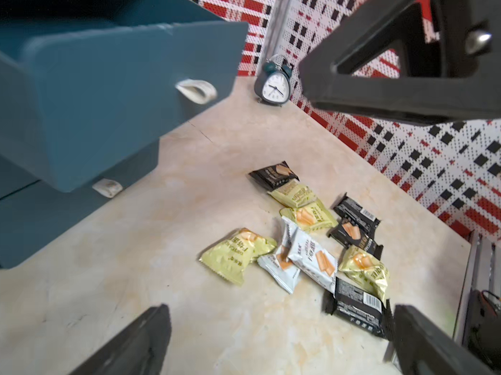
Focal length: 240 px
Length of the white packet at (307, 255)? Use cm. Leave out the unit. 7.2
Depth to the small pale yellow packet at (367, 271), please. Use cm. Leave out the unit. 33.1
